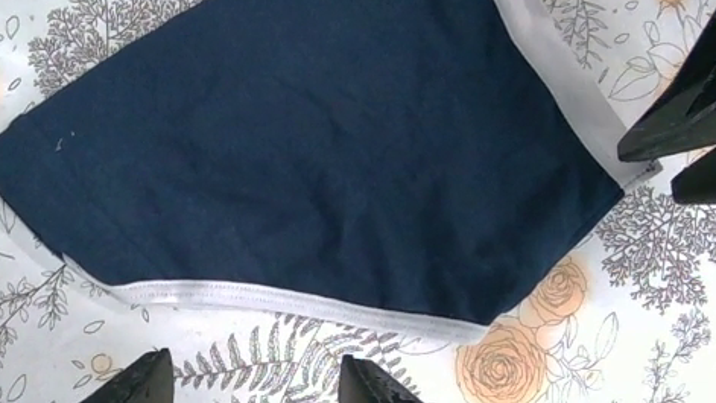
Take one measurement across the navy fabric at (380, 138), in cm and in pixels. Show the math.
Real span ~ 17.5 cm
Endpoints: (153, 279), (519, 53)
Apparent span = sqrt((519 - 153)**2 + (279 - 53)**2) = 430 px
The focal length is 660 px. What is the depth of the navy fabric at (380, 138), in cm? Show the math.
Depth = focal length * real span / apparent span = 660 * 17.5 / 430 = 26.9 cm
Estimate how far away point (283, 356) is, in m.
0.255
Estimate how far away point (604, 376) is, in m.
0.272
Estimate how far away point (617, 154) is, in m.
0.245
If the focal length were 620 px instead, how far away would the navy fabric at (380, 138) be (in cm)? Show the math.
Depth = focal length * real span / apparent span = 620 * 17.5 / 430 = 25.2 cm
